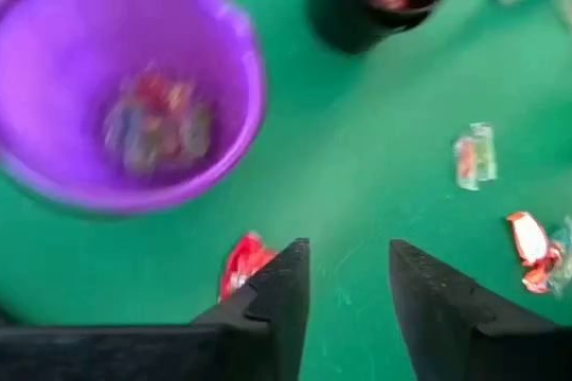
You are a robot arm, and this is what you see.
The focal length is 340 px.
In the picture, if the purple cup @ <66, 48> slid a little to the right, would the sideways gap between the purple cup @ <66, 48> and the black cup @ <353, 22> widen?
no
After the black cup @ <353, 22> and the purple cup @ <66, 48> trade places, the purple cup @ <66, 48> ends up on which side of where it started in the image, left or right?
right
